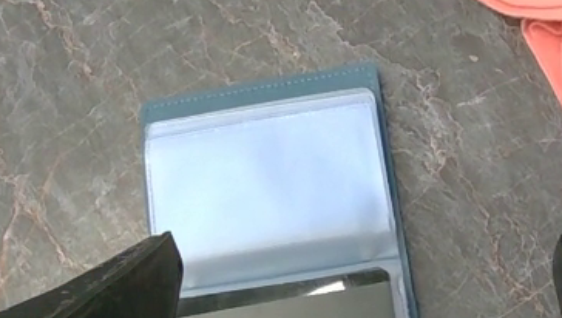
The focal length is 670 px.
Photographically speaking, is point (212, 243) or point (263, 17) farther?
point (263, 17)

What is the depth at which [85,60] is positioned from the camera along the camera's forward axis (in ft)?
1.040

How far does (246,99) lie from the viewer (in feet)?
0.945

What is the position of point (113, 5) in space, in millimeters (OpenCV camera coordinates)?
(-76, -71, 323)

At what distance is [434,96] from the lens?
279 mm

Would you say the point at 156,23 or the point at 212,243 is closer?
the point at 212,243

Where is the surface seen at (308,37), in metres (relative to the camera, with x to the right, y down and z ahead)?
(0.013, -0.054, 0.299)

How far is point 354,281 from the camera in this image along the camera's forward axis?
251mm

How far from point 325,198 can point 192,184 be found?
5.4 cm

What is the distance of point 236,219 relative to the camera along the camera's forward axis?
0.266 m

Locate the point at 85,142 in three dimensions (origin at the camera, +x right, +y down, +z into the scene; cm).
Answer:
(-8.3, -0.7, 30.5)

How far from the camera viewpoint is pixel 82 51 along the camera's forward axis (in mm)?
319

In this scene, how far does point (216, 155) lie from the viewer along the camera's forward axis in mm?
275

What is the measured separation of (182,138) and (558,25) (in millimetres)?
163

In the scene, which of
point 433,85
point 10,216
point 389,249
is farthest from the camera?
point 10,216

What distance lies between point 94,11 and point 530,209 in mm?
215

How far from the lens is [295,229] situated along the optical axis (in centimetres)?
26.0

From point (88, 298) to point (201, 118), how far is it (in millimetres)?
180

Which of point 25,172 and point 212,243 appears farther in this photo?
point 25,172

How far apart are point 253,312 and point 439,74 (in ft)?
0.411

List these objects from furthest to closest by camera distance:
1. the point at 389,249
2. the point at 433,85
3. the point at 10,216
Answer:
the point at 10,216
the point at 433,85
the point at 389,249

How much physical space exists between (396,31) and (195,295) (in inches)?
5.51

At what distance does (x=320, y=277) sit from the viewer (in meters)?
0.255
